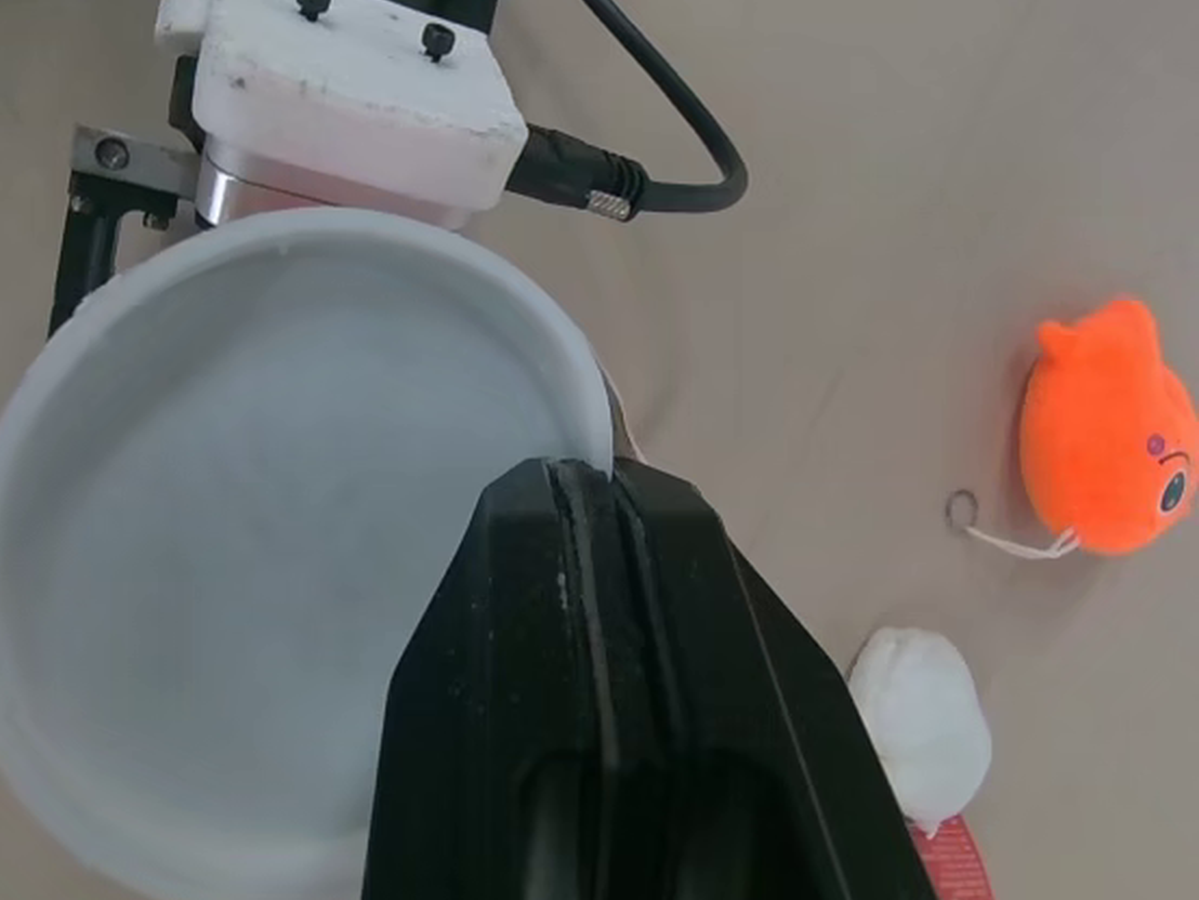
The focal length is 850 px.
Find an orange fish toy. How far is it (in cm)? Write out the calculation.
Pixel: (1111, 429)
Edge pixels: (1041, 558), (1159, 332)
Size in pixels = sqrt((1159 - 1041)^2 + (558 - 332)^2) = 255 px
True size: about 10.7 cm
Depth = focal length * true size / size in pixels = 850 * 10.7 / 255 = 35.7 cm
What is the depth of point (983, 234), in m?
0.35
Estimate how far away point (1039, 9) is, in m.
0.35
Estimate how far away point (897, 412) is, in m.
0.33
